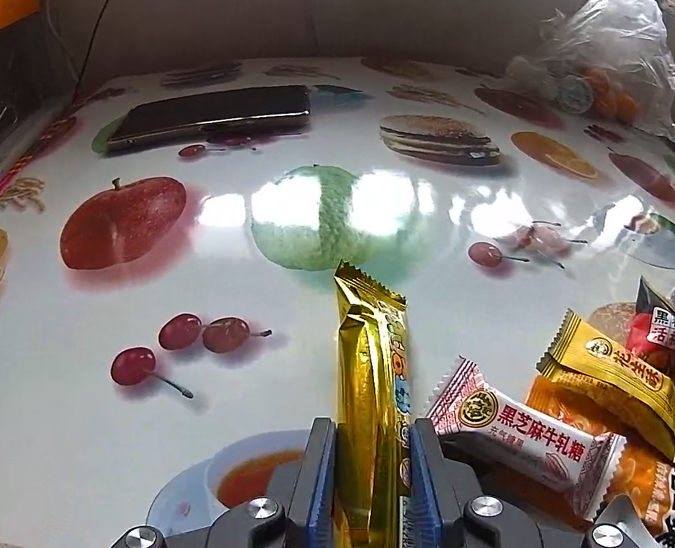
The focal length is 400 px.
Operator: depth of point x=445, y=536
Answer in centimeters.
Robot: 6 centimeters.
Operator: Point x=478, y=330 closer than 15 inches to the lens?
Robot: Yep.
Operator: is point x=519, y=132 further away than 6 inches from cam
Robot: Yep.
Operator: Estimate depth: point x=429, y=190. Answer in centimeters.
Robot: 23 centimeters.
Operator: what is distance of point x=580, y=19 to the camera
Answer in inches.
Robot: 12 inches.
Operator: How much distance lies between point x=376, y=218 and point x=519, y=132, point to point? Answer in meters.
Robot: 0.20 meters.
